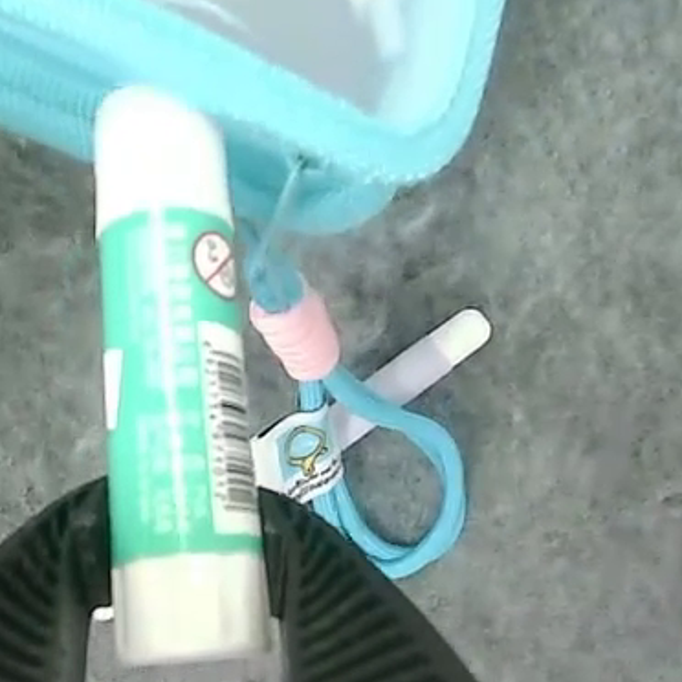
The estimate for the length of the glue stick is 9 centimetres.
For the glue stick, the width is 2 centimetres.
